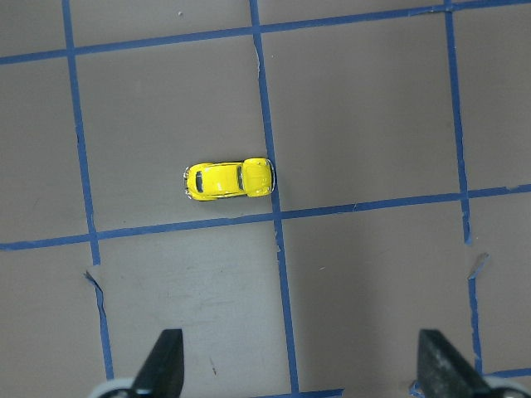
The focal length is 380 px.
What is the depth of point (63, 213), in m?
0.500
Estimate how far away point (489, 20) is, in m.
0.484
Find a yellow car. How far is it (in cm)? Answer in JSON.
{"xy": [209, 182], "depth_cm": 45.9}
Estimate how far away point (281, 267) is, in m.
0.501
